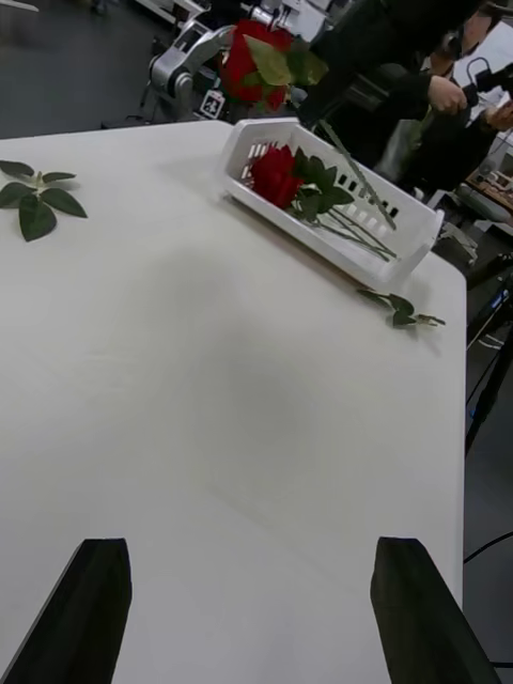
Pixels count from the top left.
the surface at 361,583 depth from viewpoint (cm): 32.7
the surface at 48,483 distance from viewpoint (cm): 28.3
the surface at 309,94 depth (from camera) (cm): 44.6
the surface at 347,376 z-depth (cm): 51.1
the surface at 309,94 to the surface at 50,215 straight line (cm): 32.0
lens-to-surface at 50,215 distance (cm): 48.3
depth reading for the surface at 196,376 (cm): 40.9
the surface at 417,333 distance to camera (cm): 66.9
